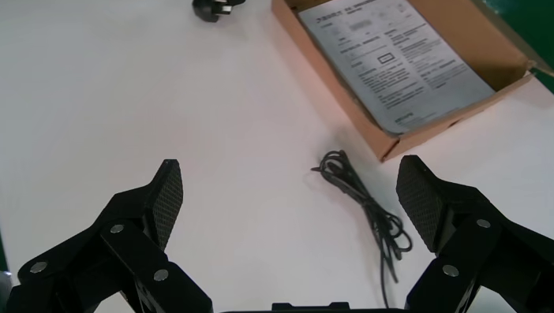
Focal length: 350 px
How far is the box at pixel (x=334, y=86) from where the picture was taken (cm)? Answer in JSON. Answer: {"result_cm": 39.2}
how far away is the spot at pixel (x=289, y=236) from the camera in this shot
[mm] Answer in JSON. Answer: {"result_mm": 339}
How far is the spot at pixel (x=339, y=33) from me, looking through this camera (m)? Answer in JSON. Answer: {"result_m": 0.449}
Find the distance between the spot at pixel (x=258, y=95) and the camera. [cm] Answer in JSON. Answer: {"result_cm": 40.5}
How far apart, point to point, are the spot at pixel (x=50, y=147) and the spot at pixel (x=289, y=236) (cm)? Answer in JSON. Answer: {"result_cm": 26.7}
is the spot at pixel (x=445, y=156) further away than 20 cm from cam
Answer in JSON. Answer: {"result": true}
